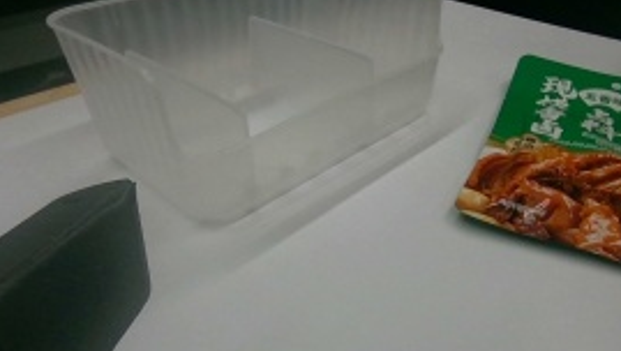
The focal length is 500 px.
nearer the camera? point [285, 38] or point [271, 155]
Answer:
point [271, 155]
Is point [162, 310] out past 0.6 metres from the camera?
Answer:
no
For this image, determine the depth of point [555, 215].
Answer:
0.269 metres
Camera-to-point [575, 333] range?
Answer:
0.214 metres
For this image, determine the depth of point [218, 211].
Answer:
0.283 metres
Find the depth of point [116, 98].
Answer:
0.283 metres
